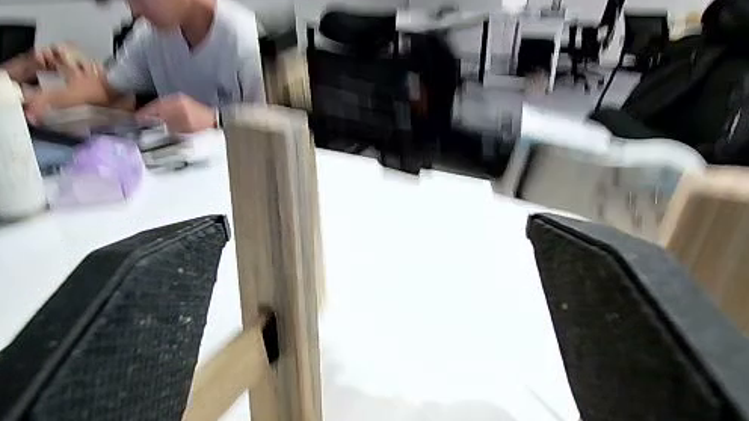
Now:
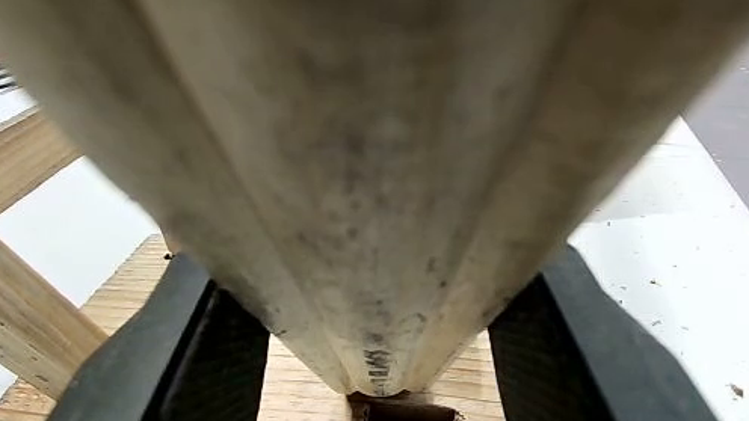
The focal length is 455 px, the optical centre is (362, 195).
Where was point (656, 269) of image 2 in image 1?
out of view
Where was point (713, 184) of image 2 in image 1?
out of view
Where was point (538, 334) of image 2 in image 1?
on the gripper
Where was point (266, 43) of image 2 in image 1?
out of view
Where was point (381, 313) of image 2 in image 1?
out of view
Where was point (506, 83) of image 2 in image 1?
out of view
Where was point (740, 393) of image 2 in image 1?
out of view
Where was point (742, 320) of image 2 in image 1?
out of view
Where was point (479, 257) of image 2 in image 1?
out of view
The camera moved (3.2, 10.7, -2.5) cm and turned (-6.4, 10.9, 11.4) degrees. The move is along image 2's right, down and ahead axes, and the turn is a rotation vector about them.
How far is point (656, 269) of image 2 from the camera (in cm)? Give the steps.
Match in image 1: out of view, so can't triangulate
Estimated depth ~ 27.1 cm
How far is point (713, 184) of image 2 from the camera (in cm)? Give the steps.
Match in image 1: out of view, so can't triangulate
Estimated depth ~ 33.6 cm
